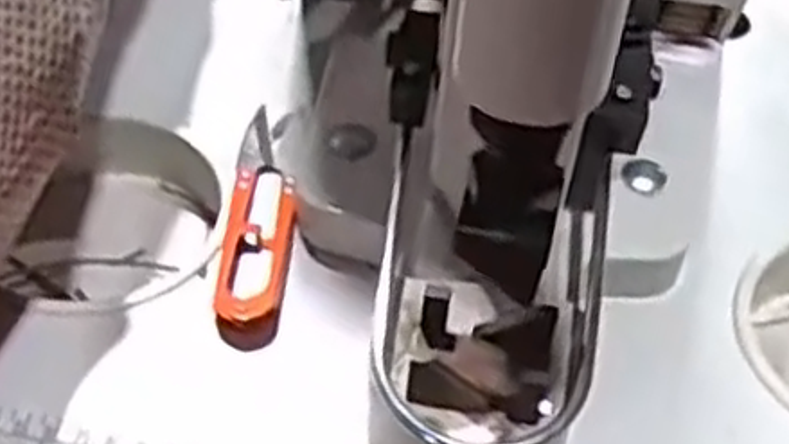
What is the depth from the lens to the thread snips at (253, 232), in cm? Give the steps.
Opposite edges: (265, 107), (232, 324)
Physical span across the view: about 8.3 cm
Span in pixels = sqrt((265 - 232)^2 + (324 - 107)^2) = 219 px
Focal length: about 1180 px
Depth = focal length * physical span / span in pixels = 1180 * 8.3 / 219 = 44.7 cm
